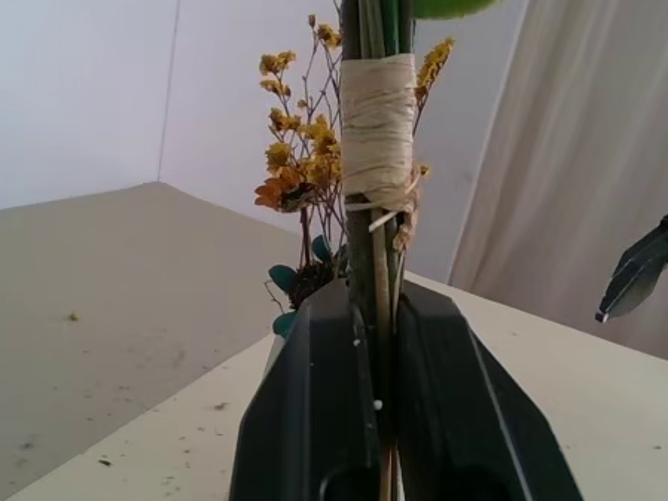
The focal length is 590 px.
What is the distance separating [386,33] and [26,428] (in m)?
0.373

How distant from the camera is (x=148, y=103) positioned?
85.8 cm

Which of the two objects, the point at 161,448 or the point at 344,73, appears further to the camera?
the point at 161,448

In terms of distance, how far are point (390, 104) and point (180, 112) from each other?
90.4cm

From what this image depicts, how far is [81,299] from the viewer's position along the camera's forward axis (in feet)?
1.770

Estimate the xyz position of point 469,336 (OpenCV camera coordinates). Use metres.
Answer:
(0.018, 0.011, 0.078)

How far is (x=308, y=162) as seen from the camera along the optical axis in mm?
245

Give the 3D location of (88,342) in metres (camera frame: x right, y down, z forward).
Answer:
(-0.202, 0.076, 0.474)

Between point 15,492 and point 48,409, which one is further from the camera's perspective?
point 48,409

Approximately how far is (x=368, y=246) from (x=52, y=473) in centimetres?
32.8

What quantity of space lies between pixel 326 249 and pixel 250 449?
7.43 inches

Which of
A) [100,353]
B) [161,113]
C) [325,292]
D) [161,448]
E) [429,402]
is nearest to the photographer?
[429,402]

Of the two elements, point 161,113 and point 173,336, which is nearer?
point 173,336

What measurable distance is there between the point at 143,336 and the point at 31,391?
116mm

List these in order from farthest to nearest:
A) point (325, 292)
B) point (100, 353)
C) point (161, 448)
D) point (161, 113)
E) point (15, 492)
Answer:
point (161, 113) → point (100, 353) → point (161, 448) → point (15, 492) → point (325, 292)

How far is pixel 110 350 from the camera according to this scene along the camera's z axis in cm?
47.2

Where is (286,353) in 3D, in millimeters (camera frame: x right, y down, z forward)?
(-6, 13, 74)

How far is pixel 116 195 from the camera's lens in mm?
868

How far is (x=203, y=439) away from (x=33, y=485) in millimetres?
108

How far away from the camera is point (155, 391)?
433 millimetres

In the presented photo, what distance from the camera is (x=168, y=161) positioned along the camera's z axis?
0.937 m

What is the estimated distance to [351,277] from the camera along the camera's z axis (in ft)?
0.287

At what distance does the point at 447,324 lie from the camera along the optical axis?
0.262ft
